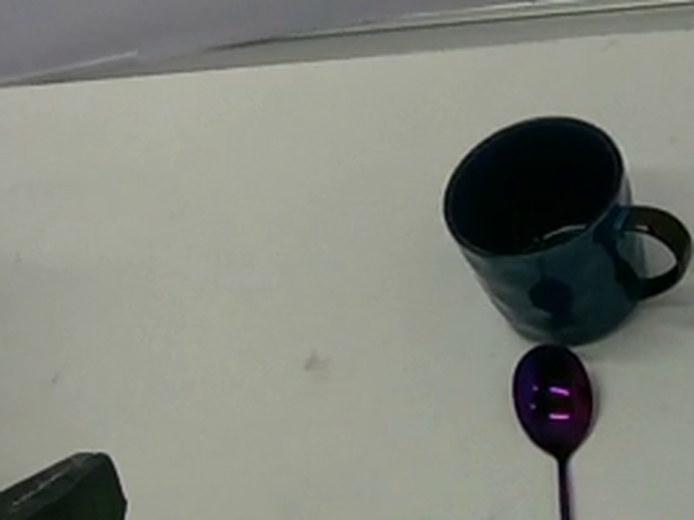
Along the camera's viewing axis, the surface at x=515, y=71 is 0.672 m out.
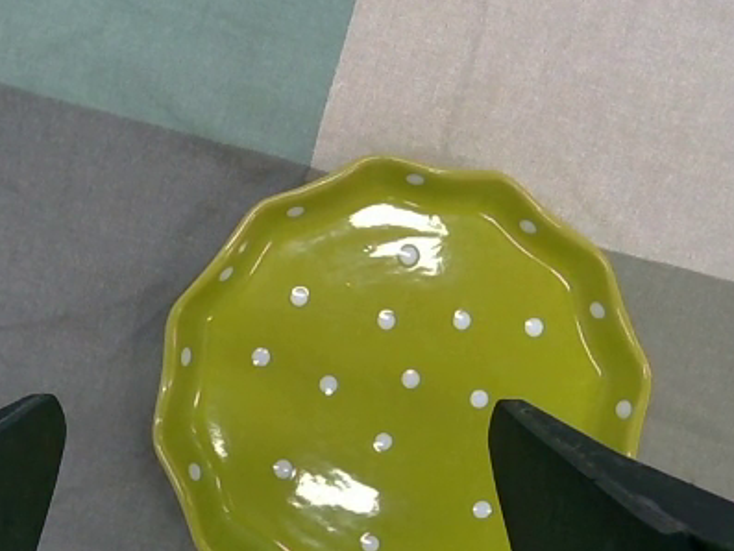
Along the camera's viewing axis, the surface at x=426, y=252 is 0.296 m out.
